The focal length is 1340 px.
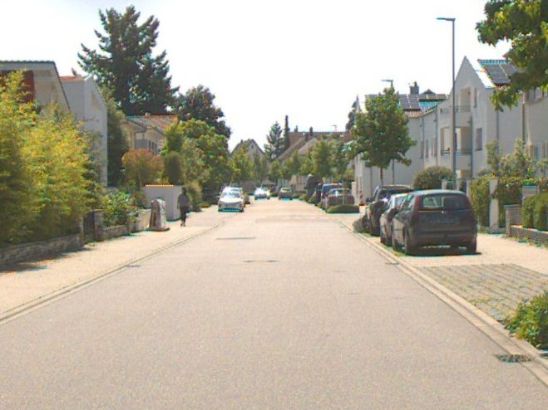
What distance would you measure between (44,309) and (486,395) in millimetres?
9749

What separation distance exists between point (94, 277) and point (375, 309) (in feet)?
29.7

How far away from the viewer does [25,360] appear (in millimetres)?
12486

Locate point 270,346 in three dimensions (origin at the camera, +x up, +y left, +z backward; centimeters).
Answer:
(-129, 3, -1288)

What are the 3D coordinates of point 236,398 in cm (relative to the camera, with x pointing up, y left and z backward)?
(-135, 27, -981)

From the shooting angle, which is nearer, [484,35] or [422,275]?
[484,35]

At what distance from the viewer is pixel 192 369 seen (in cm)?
1134

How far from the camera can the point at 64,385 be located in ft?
35.2

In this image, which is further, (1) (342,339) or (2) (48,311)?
(2) (48,311)

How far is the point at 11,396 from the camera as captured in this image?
10304 millimetres

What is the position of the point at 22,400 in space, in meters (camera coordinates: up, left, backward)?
(-1.38, 1.85, -10.04)

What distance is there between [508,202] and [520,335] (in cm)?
2782

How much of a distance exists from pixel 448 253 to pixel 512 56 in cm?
1550

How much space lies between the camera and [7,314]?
17.5 metres

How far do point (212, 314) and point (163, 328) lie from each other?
1.54m

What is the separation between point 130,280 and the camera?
77.5ft

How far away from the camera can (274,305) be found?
695 inches

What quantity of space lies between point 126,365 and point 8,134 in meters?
17.5

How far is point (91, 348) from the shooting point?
13199 mm

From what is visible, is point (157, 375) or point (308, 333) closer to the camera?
point (157, 375)

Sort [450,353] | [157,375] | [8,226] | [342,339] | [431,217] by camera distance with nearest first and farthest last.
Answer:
[157,375] < [450,353] < [342,339] < [8,226] < [431,217]

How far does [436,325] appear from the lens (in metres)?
14.9

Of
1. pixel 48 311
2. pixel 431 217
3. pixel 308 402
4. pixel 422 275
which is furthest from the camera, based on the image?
pixel 431 217
